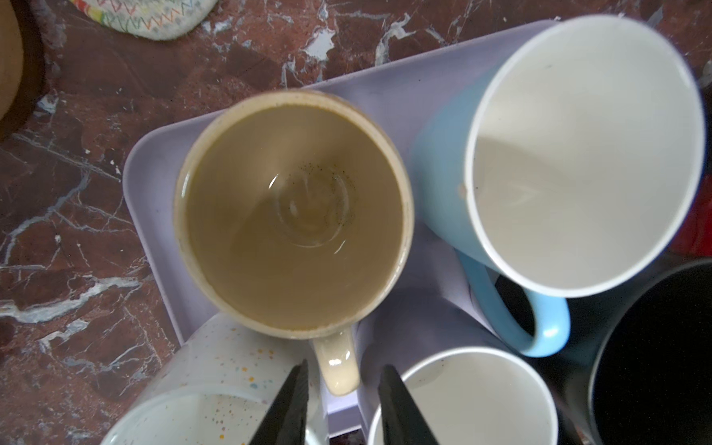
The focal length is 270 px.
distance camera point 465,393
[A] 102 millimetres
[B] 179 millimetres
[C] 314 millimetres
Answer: B
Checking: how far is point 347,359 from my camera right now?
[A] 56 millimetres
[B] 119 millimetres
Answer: B
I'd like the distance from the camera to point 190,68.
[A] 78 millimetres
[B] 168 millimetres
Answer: B
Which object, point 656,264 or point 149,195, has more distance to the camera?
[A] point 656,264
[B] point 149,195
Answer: B
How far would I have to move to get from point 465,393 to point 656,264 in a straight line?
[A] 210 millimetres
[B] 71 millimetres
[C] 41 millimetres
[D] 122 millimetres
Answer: D
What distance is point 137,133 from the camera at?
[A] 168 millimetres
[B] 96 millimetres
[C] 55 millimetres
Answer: A
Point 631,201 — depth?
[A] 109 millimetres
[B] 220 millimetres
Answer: A
